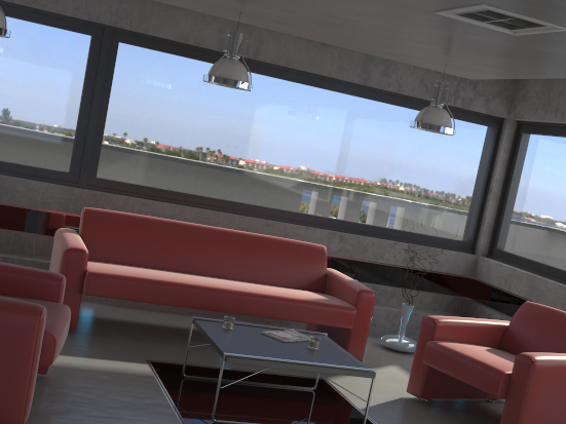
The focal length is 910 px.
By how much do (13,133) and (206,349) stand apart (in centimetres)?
276

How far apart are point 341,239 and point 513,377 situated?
342cm

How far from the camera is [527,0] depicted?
175 inches

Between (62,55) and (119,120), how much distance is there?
2.49ft

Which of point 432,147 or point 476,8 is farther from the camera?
point 432,147

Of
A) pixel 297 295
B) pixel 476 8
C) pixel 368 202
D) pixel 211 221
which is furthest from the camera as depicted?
pixel 368 202

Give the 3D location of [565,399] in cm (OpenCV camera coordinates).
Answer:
(196, 130, 619)

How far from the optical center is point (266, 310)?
7323mm

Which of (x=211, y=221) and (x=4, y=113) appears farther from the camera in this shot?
(x=211, y=221)

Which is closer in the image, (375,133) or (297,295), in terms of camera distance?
(297,295)

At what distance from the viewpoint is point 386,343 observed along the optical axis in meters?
8.63

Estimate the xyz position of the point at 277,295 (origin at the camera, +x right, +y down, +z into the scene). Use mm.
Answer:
(-41, 679, 7403)

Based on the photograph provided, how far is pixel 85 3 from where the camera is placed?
8263 mm

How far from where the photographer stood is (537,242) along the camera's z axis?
908 centimetres

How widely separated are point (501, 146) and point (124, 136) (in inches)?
156

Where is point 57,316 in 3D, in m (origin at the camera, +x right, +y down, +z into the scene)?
(-1.29, 0.60, 5.22)

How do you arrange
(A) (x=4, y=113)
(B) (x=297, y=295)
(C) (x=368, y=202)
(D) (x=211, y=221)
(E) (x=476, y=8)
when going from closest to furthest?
1. (E) (x=476, y=8)
2. (B) (x=297, y=295)
3. (A) (x=4, y=113)
4. (D) (x=211, y=221)
5. (C) (x=368, y=202)

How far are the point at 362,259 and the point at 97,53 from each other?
10.8 ft

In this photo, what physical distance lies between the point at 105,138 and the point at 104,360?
2.82 m

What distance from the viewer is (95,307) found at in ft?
26.5

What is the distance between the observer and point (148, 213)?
866 cm

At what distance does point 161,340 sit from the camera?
7.32 m

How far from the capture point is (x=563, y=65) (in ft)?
20.7
